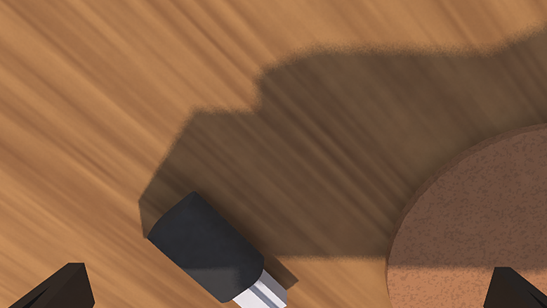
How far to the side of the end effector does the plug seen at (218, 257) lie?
left 2.1cm
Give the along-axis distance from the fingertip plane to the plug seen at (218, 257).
1.1cm
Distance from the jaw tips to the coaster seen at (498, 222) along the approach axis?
2.1cm
